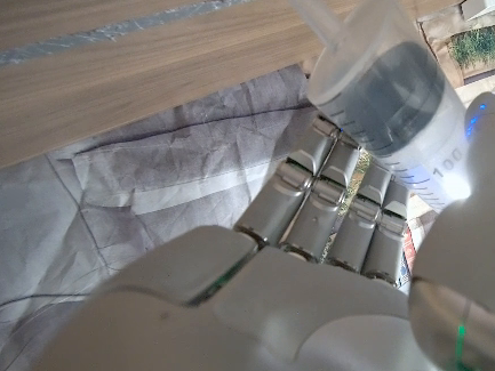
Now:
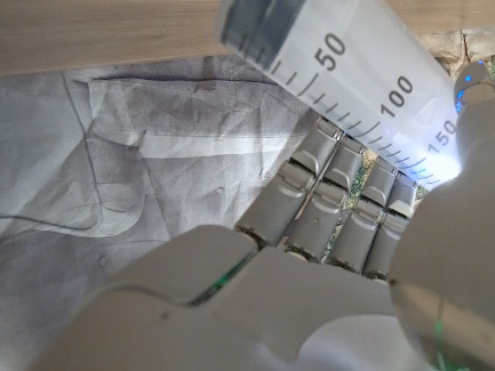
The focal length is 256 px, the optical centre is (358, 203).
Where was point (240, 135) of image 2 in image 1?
[223, 171]
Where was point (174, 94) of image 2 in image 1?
[153, 149]
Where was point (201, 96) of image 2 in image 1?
[179, 144]
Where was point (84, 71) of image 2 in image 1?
[65, 149]
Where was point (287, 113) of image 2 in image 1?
[263, 140]
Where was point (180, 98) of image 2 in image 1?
[159, 152]
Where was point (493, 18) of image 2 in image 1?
[446, 1]
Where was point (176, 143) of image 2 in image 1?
[164, 194]
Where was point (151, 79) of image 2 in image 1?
[129, 140]
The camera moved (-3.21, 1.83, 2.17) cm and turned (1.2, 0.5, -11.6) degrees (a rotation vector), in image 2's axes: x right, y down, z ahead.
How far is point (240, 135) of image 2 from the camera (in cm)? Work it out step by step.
Same point in image 1: (223, 171)
Lens distortion: small, but non-square pixels can throw off triangulation
Depth: about 46.6 cm
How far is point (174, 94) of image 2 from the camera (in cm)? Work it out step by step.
Same point in image 1: (153, 149)
Lens distortion: small, but non-square pixels can throw off triangulation
Depth: about 41.5 cm
